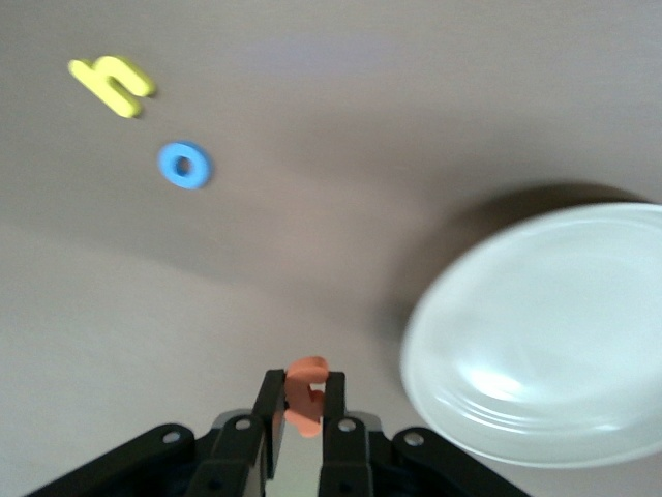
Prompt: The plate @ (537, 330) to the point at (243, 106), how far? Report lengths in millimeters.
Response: ~215 mm

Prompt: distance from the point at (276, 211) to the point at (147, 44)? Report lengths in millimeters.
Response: ~103 mm

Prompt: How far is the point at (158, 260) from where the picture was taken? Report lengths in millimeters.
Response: ~251 mm

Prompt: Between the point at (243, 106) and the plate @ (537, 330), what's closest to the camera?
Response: The point at (243, 106)

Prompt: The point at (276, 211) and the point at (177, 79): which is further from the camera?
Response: The point at (276, 211)

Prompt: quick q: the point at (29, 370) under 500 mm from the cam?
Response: Yes

